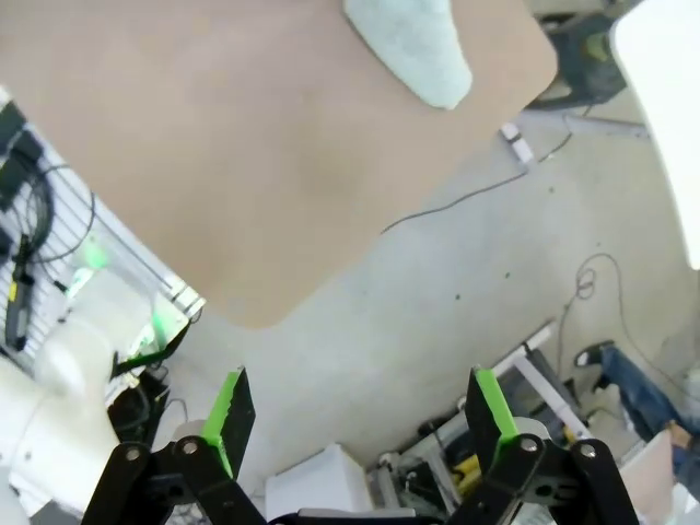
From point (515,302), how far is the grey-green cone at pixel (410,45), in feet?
about 5.2 ft
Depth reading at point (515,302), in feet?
about 5.7 ft
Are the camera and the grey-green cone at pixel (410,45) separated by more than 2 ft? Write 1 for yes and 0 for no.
0
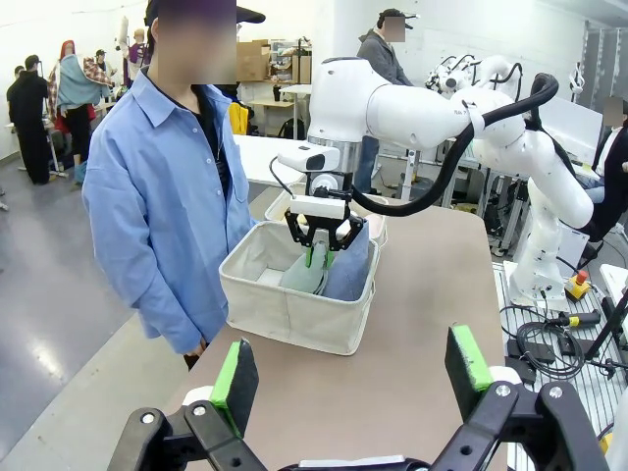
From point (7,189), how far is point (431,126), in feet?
about 16.9 ft
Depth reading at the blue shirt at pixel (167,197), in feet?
about 2.4 ft
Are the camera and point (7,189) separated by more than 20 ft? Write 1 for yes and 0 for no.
0
